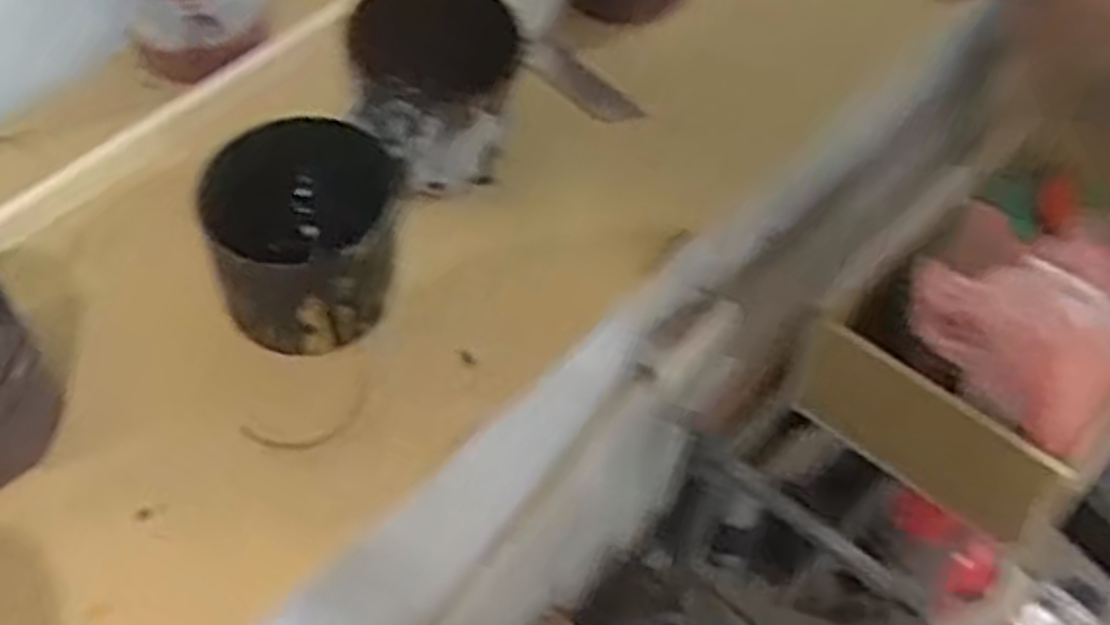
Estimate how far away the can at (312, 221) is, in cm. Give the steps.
Opposite edges: (300, 116), (300, 356)
True span ≈ 8.1 cm
Span in pixels = 356 − 116 = 240 px
Focal length ≈ 1130 px
Distance = focal length × true span / span in pixels = 1130 × 8.1 / 240 = 38.1 cm
